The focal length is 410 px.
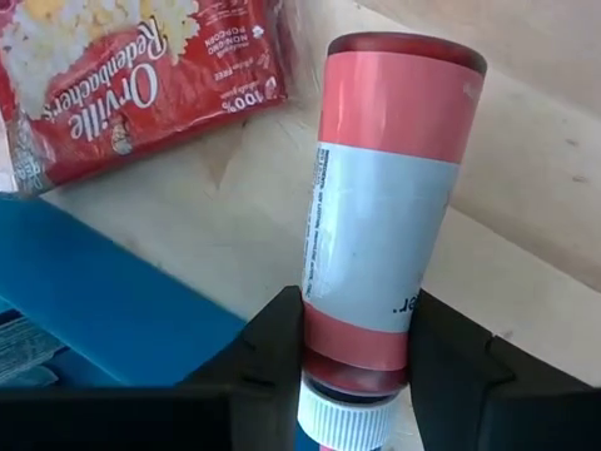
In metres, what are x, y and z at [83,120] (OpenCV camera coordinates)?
(-0.095, -0.046, 0.180)

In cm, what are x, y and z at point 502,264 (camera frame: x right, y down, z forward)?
(7.2, 1.4, 14.0)

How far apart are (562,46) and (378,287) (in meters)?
0.101

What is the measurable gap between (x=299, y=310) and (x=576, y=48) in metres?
0.114

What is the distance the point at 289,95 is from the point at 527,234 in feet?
0.315

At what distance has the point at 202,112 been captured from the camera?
6.10 inches

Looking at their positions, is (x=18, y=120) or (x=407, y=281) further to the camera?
(x=18, y=120)

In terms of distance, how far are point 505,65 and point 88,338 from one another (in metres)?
0.163

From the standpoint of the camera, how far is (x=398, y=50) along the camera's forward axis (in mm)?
68

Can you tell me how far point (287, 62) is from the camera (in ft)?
0.470

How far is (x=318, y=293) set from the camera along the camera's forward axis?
8.5 centimetres

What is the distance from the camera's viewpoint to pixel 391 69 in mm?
69

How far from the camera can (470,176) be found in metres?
0.138

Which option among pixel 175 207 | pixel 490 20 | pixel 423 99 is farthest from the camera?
pixel 175 207

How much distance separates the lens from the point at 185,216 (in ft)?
0.625

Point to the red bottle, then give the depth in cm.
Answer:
(382, 199), 7.5 cm

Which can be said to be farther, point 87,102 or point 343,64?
point 87,102

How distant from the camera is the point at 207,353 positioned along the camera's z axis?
0.501ft
